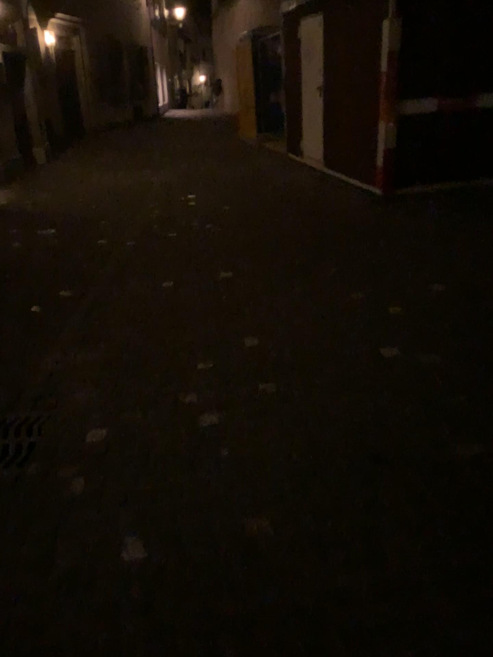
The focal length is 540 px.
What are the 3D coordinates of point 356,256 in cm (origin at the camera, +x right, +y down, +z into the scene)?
(98, -57, 475)

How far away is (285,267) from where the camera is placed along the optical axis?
4562 mm

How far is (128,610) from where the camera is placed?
5.31ft

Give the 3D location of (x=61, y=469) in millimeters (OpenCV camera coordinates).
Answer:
(-773, 624, 2281)

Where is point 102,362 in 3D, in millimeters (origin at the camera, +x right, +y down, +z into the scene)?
(-848, 241, 3223)

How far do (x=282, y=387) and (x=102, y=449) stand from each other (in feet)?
3.12

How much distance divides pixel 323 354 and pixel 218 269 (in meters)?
1.71

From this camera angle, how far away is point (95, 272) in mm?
4766

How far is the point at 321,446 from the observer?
2.33m

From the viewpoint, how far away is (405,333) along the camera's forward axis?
331cm

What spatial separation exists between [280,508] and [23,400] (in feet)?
5.24

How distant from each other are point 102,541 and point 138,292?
257cm

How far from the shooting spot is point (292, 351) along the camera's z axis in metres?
3.19

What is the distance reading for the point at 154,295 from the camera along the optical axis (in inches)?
164

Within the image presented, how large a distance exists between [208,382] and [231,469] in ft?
2.53

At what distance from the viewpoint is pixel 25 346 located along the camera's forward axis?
344cm

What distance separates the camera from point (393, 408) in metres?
2.58
